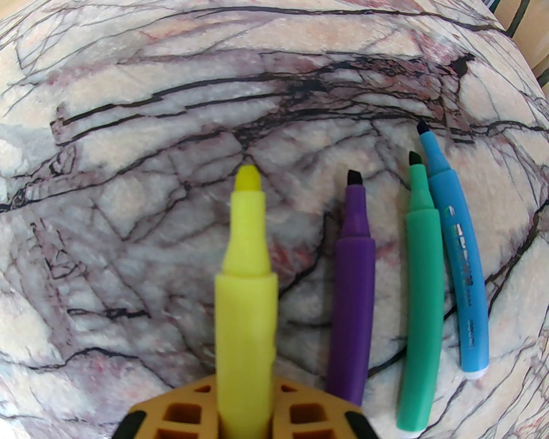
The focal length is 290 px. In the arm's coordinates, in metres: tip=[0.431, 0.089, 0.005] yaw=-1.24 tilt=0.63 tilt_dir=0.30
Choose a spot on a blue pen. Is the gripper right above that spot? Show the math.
Blue pen: pixel (456, 266)
Where the gripper would land: (253, 365)
Offset right in the picture ≈ 0.086 m
Offset up in the picture ≈ 0.031 m
Picture right, in the arm's axes = (cos(yaw), sin(yaw)) = (cos(-1.24), sin(-1.24)) = (0.325, -0.946)
Picture up, in the arm's axes = (-sin(yaw), cos(yaw)) = (0.946, 0.325)
Move = offset right × picture right + offset up × picture up = 0.086 × (0.325, -0.946) + 0.031 × (0.946, 0.325) = (0.057, -0.071) m
Target = tip + move = (0.431, 0.089) + (0.057, -0.071) = (0.488, 0.018) m
Length of the move = √(0.057² + (-0.071)²) = 0.091 m
Lined up (within 0.02 m)? 0.091 ≥ 0.02, so no
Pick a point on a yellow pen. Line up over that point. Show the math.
Yellow pen: pixel (245, 300)
Where the gripper would land: (253, 365)
Offset right in the picture ≈ -0.003 m
Offset up in the picture ≈ 0.028 m
Picture right, in the arm's axes = (cos(yaw), sin(yaw)) = (cos(-1.24), sin(-1.24)) = (0.325, -0.946)
Picture up, in the arm's axes = (-sin(yaw), cos(yaw)) = (0.946, 0.325)
Move = offset right × picture right + offset up × picture up = -0.003 × (0.325, -0.946) + 0.028 × (0.946, 0.325) = (0.026, 0.012) m
Target = tip + move = (0.431, 0.089) + (0.026, 0.012) = (0.457, 0.101) m
Length of the move = √(0.026² + 0.012²) = 0.029 m
Lined up before the move (within 0.02 m)? 0.029 ≥ 0.02, so no
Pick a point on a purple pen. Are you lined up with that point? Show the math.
Purple pen: pixel (352, 278)
Where the gripper would land: (253, 365)
Offset right in the picture ≈ 0.033 m
Offset up in the picture ≈ 0.030 m
Picture right, in the arm's axes = (cos(yaw), sin(yaw)) = (cos(-1.24), sin(-1.24)) = (0.325, -0.946)
Picture up, in the arm's axes = (-sin(yaw), cos(yaw)) = (0.946, 0.325)
Move = offset right × picture right + offset up × picture up = 0.033 × (0.325, -0.946) + 0.030 × (0.946, 0.325) = (0.039, -0.021) m
Target = tip + move = (0.431, 0.089) + (0.039, -0.021) = (0.470, 0.068) m
Length of the move = √(0.039² + (-0.021)²) = 0.044 m
Lined up (within 0.02 m)? 0.044 ≥ 0.02, so no
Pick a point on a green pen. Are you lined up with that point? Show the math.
Green pen: pixel (421, 300)
Where the gripper would land: (253, 365)
Offset right in the picture ≈ 0.062 m
Offset up in the picture ≈ 0.019 m
Picture right, in the arm's axes = (cos(yaw), sin(yaw)) = (cos(-1.24), sin(-1.24)) = (0.325, -0.946)
Picture up, in the arm's axes = (-sin(yaw), cos(yaw)) = (0.946, 0.325)
Move = offset right × picture right + offset up × picture up = 0.062 × (0.325, -0.946) + 0.019 × (0.946, 0.325) = (0.038, -0.052) m
Target = tip + move = (0.431, 0.089) + (0.038, -0.052) = (0.469, 0.037) m
Length of the move = √(0.038² + (-0.052)²) = 0.064 m
Lined up (within 0.02 m)? 0.064 ≥ 0.02, so no
